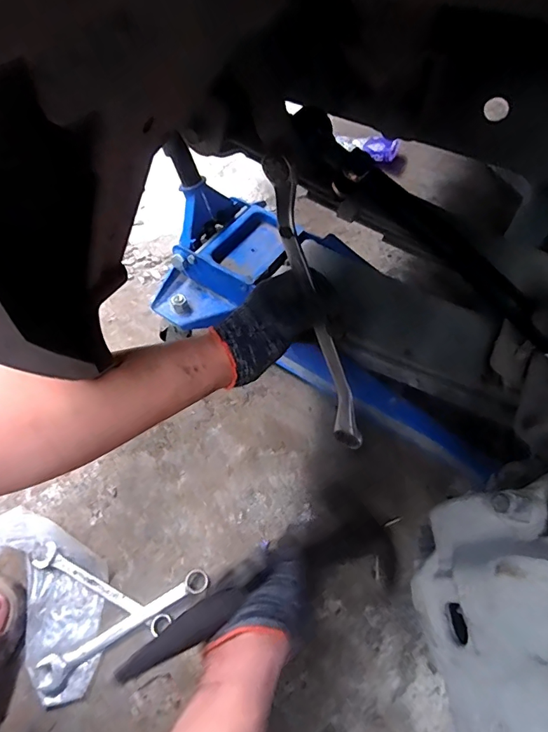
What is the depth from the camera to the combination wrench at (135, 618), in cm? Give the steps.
Opposite edges: (36, 688), (205, 573)
Physical size parallel to the image plane ≈ 26.6 cm
Size in pixels = sqrt((205 - 36)^2 + (688 - 573)^2) = 204 px
Focal length ≈ 440 px
Depth = focal length * physical size / size in pixels = 440 * 26.6 / 204 = 57.4 cm
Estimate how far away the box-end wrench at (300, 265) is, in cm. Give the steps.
Opposite edges: (276, 159), (350, 447)
Physical size parallel to the image plane ≈ 30.1 cm
Size in pixels = sqrt((350 - 276)^2 + (447 - 159)^2) = 297 px
Depth = focal length * physical size / size in pixels = 440 * 30.1 / 297 = 44.6 cm
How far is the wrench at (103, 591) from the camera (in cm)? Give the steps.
Opposite edges: (39, 551), (162, 628)
Physical size parallel to the image plane ≈ 19.4 cm
Size in pixels = sqrt((162 - 39)^2 + (628 - 551)^2) = 145 px
Depth = focal length * physical size / size in pixels = 440 * 19.4 / 145 = 58.9 cm
